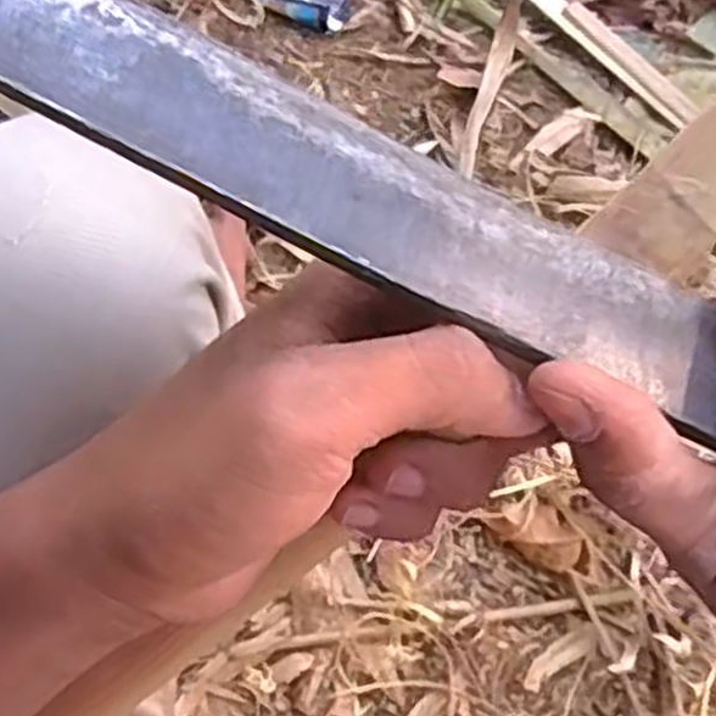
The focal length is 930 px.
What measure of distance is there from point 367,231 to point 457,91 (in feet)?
2.085

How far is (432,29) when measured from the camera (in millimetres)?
818

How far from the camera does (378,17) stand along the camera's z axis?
2.742 feet

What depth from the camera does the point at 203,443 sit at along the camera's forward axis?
17.9 cm

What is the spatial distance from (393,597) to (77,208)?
44.3cm

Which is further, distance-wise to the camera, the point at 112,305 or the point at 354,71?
the point at 354,71

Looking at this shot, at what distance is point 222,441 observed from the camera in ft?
0.576

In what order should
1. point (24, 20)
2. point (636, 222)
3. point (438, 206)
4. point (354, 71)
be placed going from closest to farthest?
point (24, 20), point (438, 206), point (636, 222), point (354, 71)

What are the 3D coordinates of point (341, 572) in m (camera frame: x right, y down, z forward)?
(-0.013, 0.152, 0.667)

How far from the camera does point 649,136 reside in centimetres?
80.8

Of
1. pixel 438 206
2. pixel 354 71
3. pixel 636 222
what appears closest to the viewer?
pixel 438 206

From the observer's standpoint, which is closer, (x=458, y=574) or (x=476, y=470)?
(x=476, y=470)

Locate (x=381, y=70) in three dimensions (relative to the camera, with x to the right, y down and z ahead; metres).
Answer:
(0.020, -0.254, 0.812)

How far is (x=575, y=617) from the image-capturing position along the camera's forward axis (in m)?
0.666

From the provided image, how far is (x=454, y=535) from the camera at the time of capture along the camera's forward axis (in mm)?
668

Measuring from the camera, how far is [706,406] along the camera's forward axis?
0.681 ft

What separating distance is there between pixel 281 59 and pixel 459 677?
0.519m

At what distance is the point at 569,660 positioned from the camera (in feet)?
2.147

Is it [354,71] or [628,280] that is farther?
[354,71]

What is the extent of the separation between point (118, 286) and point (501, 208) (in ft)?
0.372

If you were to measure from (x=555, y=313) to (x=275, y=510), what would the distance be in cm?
7.1

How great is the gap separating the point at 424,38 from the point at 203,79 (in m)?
0.678

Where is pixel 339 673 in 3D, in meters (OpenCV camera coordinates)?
(-0.014, 0.210, 0.629)
